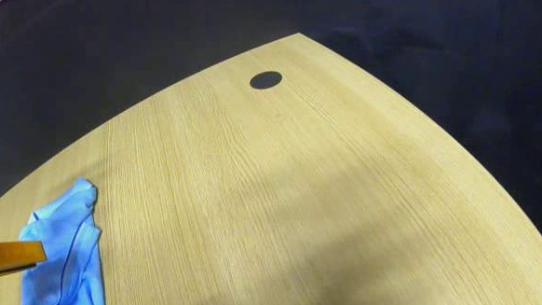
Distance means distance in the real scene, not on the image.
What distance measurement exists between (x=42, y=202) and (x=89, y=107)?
0.764 feet

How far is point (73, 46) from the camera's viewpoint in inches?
15.34

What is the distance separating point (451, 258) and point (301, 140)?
8.98 inches

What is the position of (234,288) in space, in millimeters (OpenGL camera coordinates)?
(-32, -142, -247)

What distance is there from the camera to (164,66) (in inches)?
20.46

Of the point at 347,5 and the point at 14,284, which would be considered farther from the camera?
the point at 347,5

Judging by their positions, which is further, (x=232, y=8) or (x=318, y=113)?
(x=232, y=8)

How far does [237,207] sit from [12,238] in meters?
0.489

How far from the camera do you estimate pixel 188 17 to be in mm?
455

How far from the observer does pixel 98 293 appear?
26.8 centimetres

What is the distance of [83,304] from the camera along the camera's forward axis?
255 millimetres

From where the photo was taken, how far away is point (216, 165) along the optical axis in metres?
0.374

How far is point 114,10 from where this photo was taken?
37.9 centimetres

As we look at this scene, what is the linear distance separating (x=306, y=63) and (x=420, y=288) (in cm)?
41.9

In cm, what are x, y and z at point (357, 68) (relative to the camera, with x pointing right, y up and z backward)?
(13.9, 15.6, -44.9)

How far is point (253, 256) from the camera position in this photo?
269 millimetres

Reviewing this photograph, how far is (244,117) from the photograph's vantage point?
0.431m

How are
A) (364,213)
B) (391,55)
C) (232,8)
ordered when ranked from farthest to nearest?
1. (391,55)
2. (232,8)
3. (364,213)

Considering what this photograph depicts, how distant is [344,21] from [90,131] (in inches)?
22.90

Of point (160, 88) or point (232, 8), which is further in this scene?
point (160, 88)

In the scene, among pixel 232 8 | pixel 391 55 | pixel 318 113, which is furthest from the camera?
pixel 391 55

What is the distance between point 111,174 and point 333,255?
37.1cm

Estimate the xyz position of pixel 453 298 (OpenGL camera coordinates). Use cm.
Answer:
(16.2, -12.8, -19.0)
